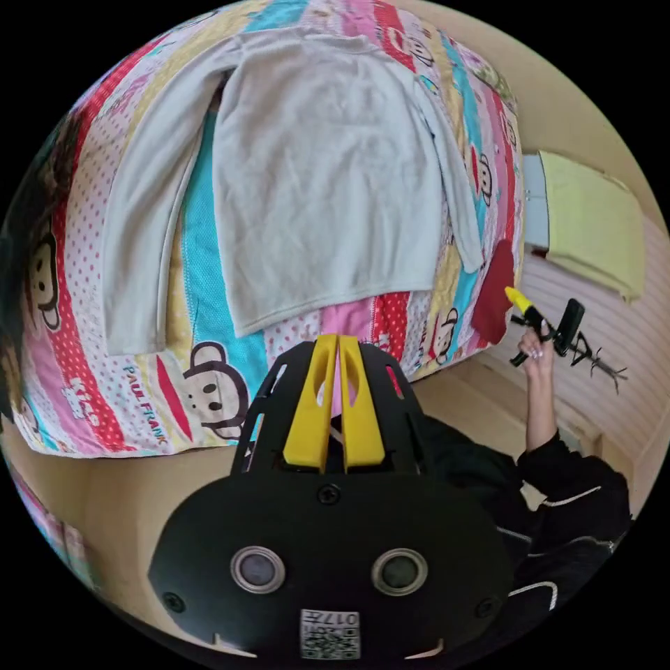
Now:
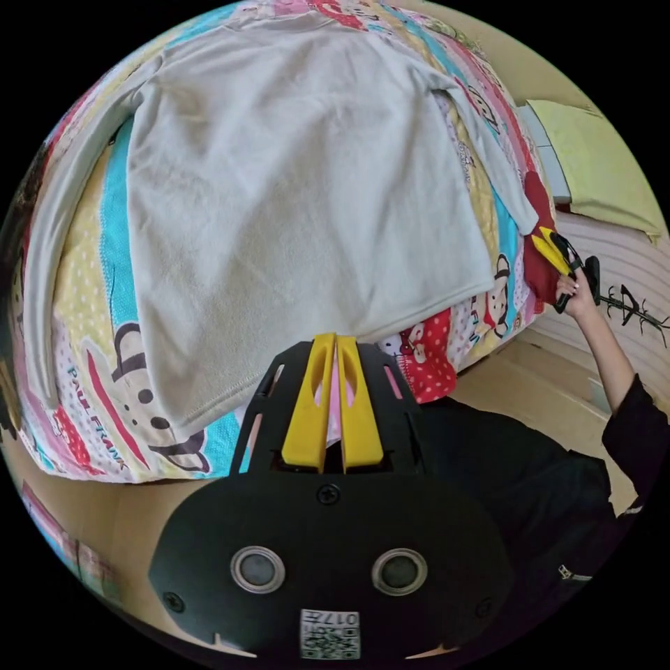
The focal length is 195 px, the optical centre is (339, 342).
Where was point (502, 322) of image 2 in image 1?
[443, 354]
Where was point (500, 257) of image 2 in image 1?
[452, 310]
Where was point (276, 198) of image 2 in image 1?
[321, 284]
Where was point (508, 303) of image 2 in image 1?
[451, 341]
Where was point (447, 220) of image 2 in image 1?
[414, 294]
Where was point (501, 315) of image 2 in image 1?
[443, 350]
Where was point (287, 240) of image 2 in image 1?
[323, 309]
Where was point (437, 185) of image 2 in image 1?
[414, 271]
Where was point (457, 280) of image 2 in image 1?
[412, 331]
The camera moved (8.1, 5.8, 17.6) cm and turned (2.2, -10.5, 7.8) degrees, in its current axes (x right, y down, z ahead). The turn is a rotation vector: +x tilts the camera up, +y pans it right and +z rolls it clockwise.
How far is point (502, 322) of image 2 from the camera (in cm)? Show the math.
Match in image 1: (443, 354)
Lens distortion: too large to triangulate
Depth ≈ 39.5 cm
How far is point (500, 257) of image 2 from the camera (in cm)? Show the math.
Match in image 1: (452, 310)
Lens distortion: too large to triangulate
Depth ≈ 34.3 cm
